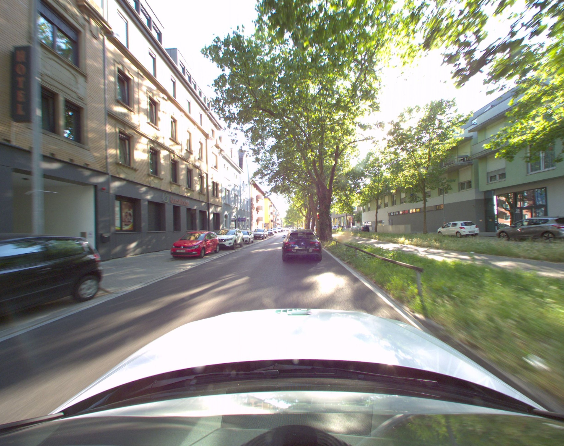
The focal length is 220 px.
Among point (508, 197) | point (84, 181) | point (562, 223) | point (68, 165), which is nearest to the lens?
point (68, 165)

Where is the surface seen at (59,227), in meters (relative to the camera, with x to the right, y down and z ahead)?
(-10.50, 0.20, 10.88)

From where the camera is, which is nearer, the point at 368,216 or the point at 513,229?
the point at 513,229

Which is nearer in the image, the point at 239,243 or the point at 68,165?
the point at 68,165

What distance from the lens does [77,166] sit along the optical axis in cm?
983

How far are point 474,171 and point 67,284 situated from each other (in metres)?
33.9

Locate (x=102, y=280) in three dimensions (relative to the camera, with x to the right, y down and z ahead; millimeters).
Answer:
(-4505, 1427, 5729)

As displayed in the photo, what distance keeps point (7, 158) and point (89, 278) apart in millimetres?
5891

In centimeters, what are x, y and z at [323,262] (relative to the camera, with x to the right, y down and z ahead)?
(179, 166, 925)

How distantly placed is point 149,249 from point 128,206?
2863 millimetres

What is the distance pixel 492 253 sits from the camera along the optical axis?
8.72 m

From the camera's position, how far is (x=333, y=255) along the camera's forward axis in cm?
1167

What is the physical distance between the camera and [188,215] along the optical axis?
68.8 feet

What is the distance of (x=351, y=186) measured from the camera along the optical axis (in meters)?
25.1

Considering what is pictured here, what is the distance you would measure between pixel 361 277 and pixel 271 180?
73.1 feet

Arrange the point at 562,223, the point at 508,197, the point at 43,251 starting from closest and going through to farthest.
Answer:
the point at 43,251, the point at 562,223, the point at 508,197

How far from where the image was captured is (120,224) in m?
12.8

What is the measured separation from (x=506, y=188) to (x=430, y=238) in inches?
565

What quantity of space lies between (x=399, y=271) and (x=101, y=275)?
315 inches

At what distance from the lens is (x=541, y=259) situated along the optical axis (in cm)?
717

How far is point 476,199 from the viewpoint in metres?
24.4

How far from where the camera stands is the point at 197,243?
1219cm

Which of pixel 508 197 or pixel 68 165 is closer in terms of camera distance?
pixel 68 165
